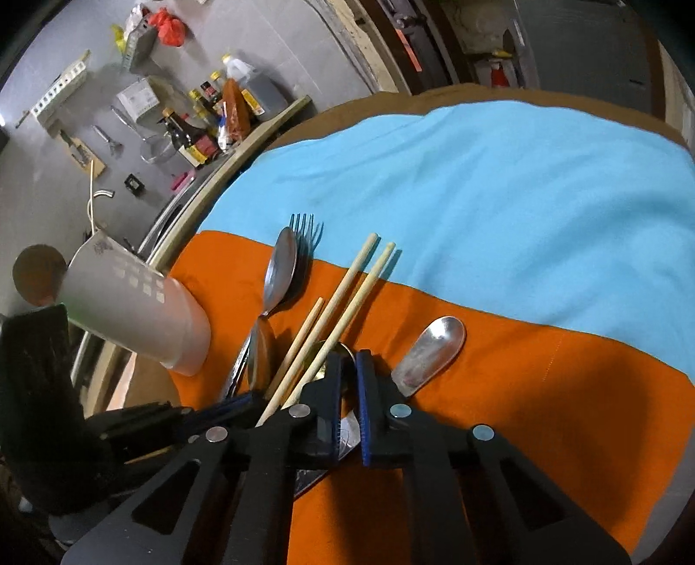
**What's the camera's distance to point (378, 201), in m?**
Depth: 0.157 metres.

**Given 0.2 metres, is point (537, 271) nearer the camera than that?**
yes

**For this image, determine the depth of point (449, 277). I need it in m.**
I'd say 0.115 metres.

**Checking: how far is point (412, 82) from my camera right now, in m?**
Depth: 0.514 metres.

**Seen from the camera, which is farther off, point (143, 398) or point (236, 80)?**
Point (236, 80) sits farther back.

**what is distance between point (449, 277) and point (412, 82)
I need it in m.**
~0.671 metres

**How far back from the lens is point (418, 368), in m?**
Roughly 0.105 metres.

